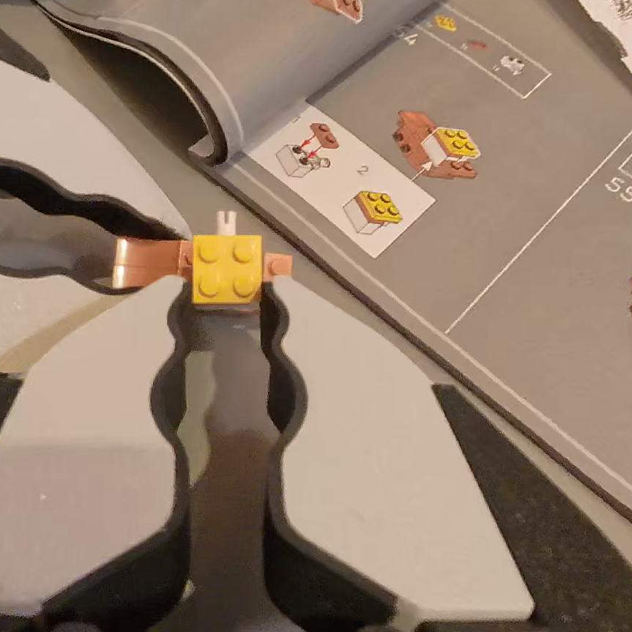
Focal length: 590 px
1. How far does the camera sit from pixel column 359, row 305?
about 18.7 centimeters
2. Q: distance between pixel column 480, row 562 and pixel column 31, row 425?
about 6.2 centimeters
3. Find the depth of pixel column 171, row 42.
about 17.4 centimeters
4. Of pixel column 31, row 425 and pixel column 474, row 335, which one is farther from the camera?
pixel column 474, row 335
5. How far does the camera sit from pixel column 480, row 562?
about 7.1 centimeters
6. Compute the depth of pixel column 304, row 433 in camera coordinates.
about 8.6 centimeters
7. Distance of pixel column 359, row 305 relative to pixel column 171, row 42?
about 9.8 centimeters
